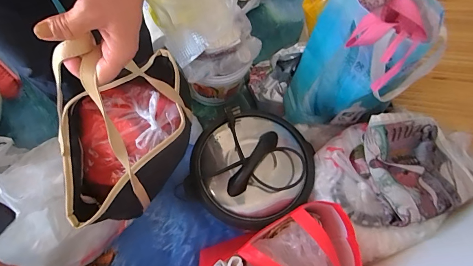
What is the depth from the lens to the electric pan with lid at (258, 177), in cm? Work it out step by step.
Edge pixels: (186, 182), (315, 182)
Real span across the view ≈ 30.1 cm
Span in pixels = 315 − 186 = 129 px
Focal length ≈ 330 px
Depth = focal length × real span / span in pixels = 330 × 30.1 / 129 = 77.0 cm
